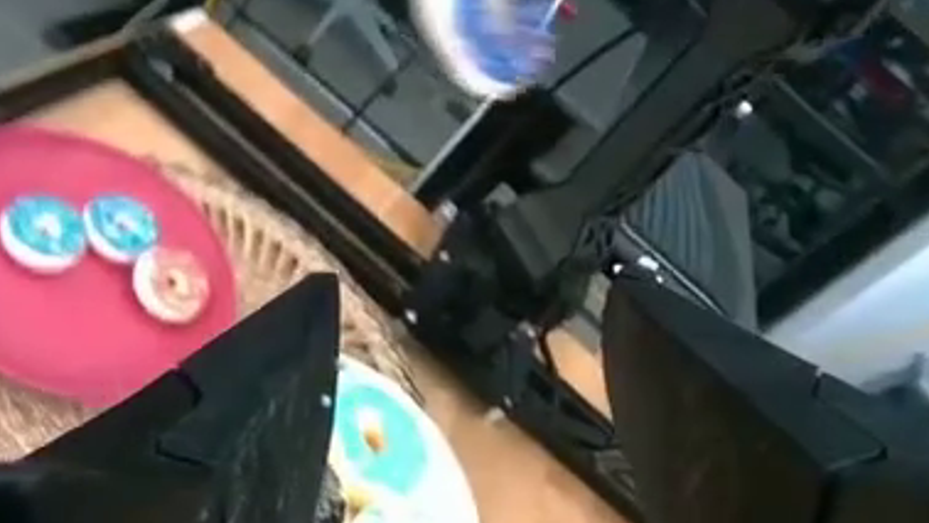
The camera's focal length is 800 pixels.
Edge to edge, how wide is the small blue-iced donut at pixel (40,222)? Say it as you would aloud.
Two inches.

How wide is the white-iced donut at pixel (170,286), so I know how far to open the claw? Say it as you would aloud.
Two inches.

